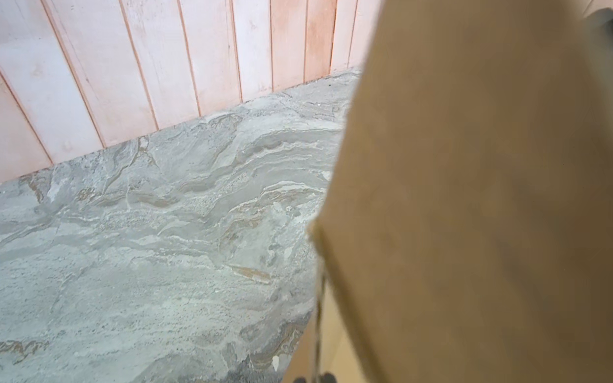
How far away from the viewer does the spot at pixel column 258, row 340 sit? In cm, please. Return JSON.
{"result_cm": 32.2}
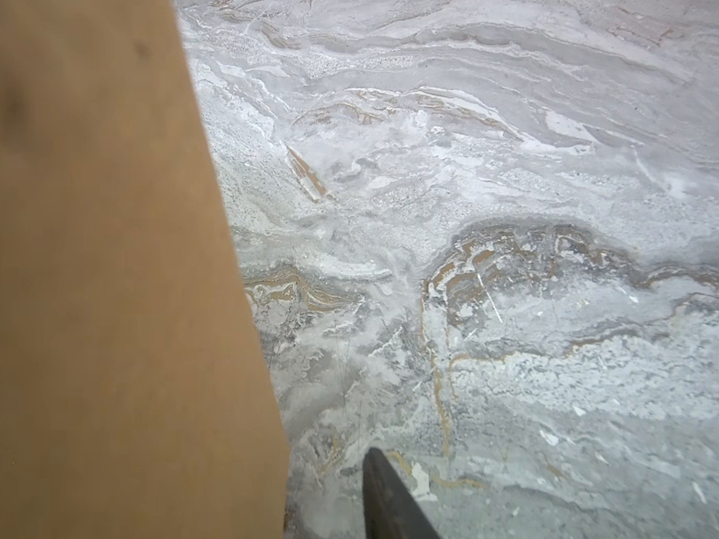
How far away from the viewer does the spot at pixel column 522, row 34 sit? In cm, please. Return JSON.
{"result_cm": 33.1}
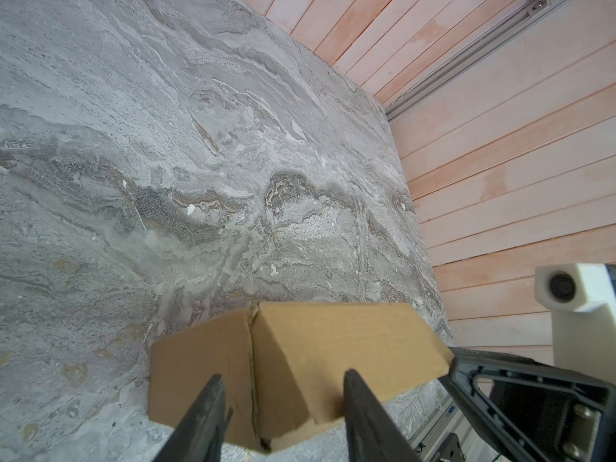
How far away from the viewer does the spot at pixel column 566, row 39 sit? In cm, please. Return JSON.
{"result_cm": 60.7}
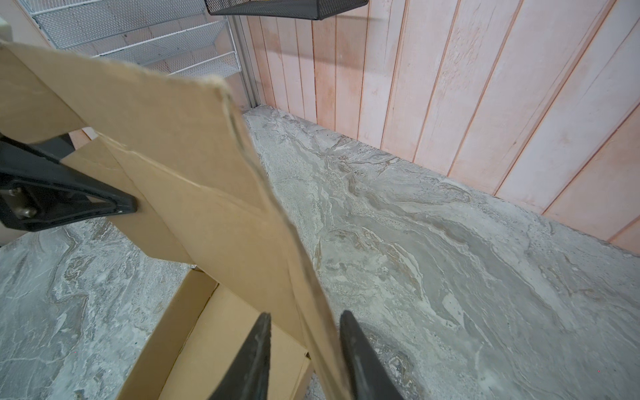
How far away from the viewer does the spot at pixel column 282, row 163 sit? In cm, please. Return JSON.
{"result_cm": 52.5}
